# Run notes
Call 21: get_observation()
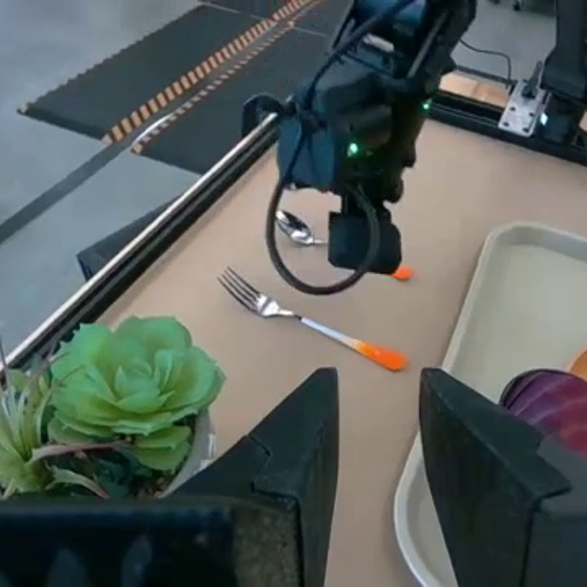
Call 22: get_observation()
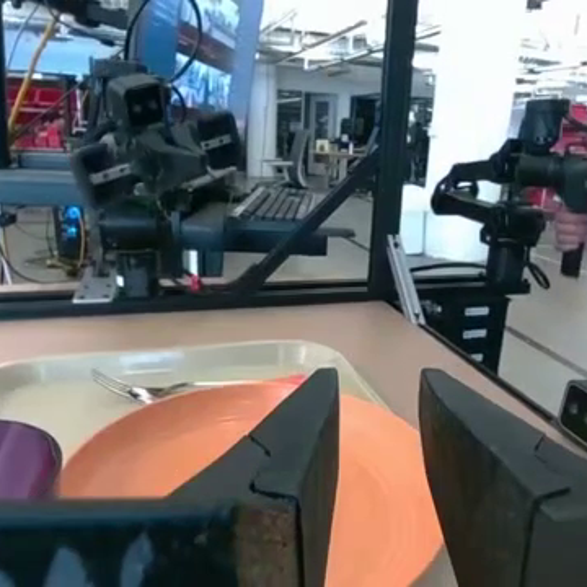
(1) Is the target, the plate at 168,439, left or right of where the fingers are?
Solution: left
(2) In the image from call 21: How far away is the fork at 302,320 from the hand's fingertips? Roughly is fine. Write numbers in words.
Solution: forty-three centimetres
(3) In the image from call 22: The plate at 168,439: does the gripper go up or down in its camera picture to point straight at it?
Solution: down
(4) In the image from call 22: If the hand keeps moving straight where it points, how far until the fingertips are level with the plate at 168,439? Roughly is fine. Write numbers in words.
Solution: twenty-four centimetres
